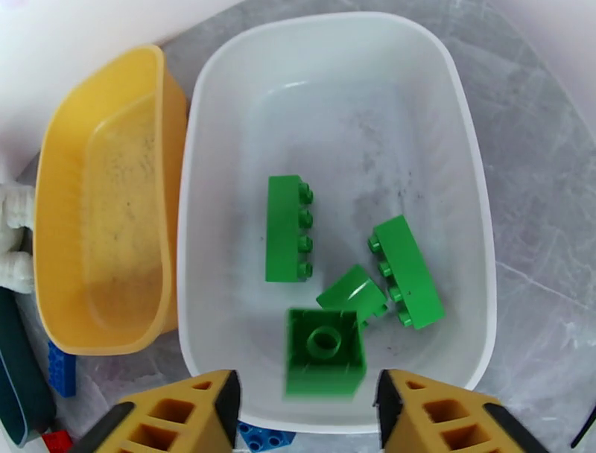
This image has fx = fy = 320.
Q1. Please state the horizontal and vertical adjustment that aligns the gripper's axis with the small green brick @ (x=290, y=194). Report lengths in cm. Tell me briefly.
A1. Shift it 1.1 centimetres to the left and 1.8 centimetres up.

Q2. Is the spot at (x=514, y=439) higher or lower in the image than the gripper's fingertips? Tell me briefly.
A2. The spot at (x=514, y=439) is lower in the image.

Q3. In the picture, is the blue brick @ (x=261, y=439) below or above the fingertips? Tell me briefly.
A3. In the picture, the blue brick @ (x=261, y=439) is below the fingertips.

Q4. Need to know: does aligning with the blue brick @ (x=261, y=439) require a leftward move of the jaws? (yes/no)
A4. Yes

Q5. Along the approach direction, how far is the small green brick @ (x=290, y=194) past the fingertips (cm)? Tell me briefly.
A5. 11.8 centimetres ahead.

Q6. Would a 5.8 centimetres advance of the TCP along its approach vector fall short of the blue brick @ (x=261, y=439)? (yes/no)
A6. No

